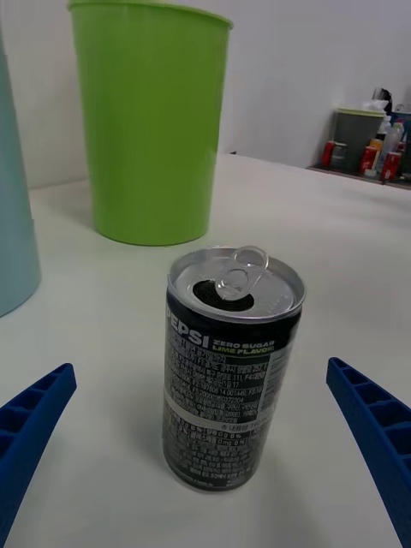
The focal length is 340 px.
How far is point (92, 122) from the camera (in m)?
0.343
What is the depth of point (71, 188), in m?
0.553
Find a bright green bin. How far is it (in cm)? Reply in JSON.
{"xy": [149, 120], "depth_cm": 32.2}
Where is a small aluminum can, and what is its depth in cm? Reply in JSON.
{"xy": [227, 378], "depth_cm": 11.9}
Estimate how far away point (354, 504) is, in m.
0.155
